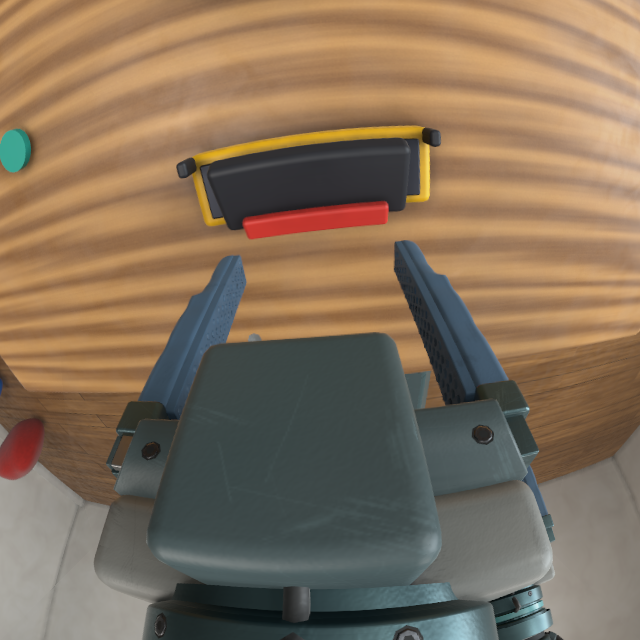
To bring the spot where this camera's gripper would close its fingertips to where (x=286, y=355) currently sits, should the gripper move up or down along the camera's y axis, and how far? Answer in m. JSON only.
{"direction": "down", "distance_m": 0.035}

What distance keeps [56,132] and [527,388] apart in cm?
194.5

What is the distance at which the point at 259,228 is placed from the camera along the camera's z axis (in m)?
0.22

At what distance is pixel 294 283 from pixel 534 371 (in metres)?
1.60

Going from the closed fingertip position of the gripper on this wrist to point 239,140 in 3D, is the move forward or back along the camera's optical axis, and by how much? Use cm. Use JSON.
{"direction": "forward", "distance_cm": 5.9}

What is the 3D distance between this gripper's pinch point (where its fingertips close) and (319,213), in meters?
0.06

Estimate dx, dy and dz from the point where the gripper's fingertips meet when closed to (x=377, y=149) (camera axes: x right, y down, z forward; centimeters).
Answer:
(3.6, -7.3, 1.4)

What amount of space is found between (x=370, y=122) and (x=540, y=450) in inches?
104.08

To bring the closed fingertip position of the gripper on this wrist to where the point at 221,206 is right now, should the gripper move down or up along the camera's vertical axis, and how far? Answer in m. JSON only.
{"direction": "up", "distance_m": 0.047}

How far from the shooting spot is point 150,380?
92mm

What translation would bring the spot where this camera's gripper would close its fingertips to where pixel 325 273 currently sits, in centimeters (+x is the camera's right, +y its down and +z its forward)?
(0.6, -1.3, 13.3)

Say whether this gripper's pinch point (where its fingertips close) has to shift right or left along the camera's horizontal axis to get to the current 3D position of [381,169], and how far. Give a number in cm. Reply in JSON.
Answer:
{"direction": "right", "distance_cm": 3.9}

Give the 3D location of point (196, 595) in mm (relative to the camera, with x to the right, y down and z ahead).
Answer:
(-17, 38, 33)

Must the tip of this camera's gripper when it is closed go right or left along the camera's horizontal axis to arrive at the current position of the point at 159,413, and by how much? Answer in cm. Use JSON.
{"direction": "left", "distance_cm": 4.2}

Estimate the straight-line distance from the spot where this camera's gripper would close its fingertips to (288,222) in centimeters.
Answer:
6.5

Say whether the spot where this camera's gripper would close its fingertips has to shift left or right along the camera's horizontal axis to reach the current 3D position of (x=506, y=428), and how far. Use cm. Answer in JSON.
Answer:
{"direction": "right", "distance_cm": 3.8}

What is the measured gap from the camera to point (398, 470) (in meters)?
0.03

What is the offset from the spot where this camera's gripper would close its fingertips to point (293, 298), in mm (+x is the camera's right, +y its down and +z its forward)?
(-24, 9, 149)

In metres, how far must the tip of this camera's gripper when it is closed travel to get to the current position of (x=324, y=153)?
0.07

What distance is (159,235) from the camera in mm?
270
